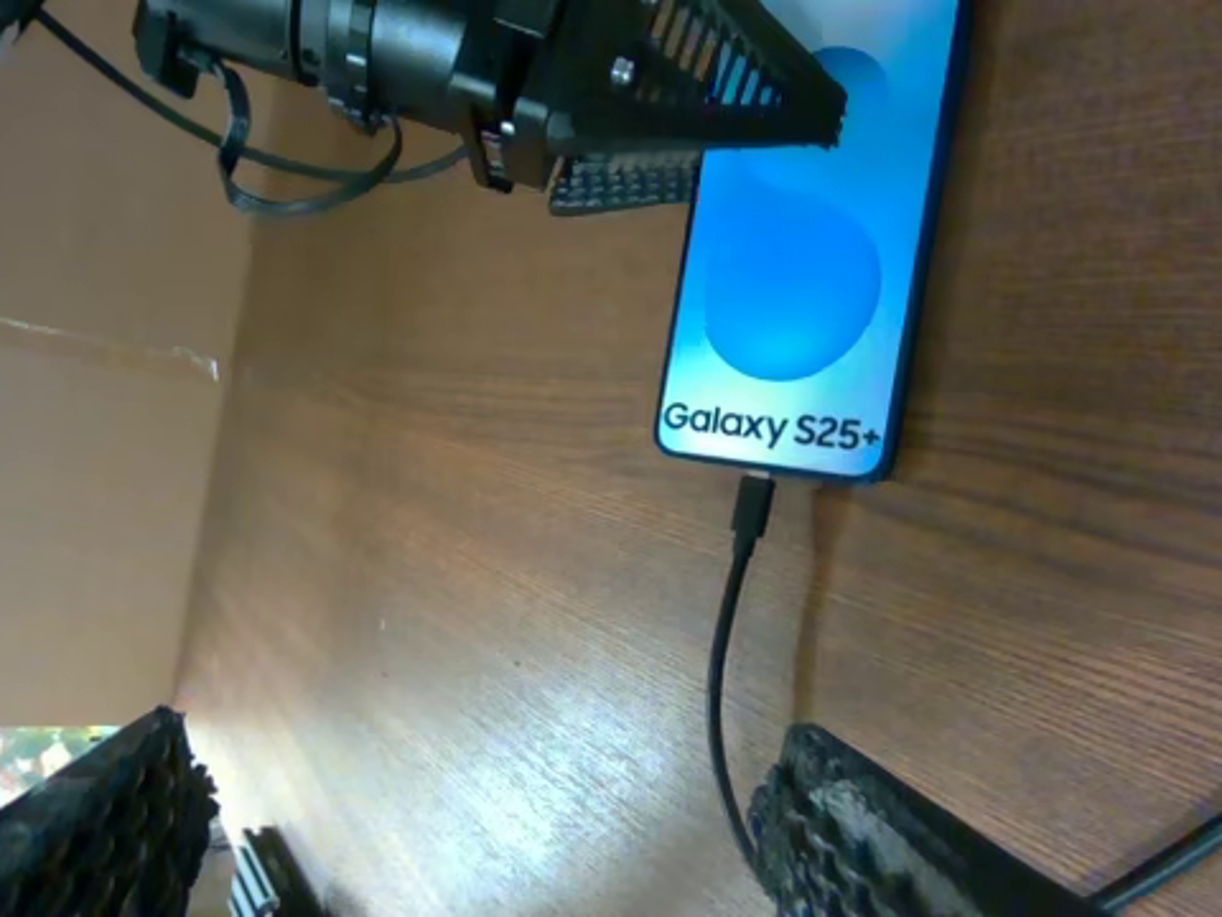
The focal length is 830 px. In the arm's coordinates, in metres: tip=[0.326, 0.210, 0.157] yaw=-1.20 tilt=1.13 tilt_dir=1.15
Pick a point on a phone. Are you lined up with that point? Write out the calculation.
Phone: at (810, 217)
Spot straight below the gripper: (1114, 725)
Offset right in the image ~ -0.054 m
Offset up in the image ~ 0.152 m
Image right, in the arm's axes = (cos(yaw), sin(yaw)) = (cos(-1.20), sin(-1.20)) = (0.362, -0.932)
Image up, in the arm's axes = (-sin(yaw), cos(yaw)) = (0.932, 0.362)
Move = offset right * image right + offset up * image up = -0.054 * (0.362, -0.932) + 0.152 * (0.932, 0.362) = (0.122, 0.105) m
Goal = tip + move = (0.326, 0.210) + (0.122, 0.105) = (0.448, 0.315) m
Distance to move = sqrt(0.122**2 + 0.105**2) = 0.161 m
Lined up (within 0.02 m)? 0.161 >= 0.02, so no
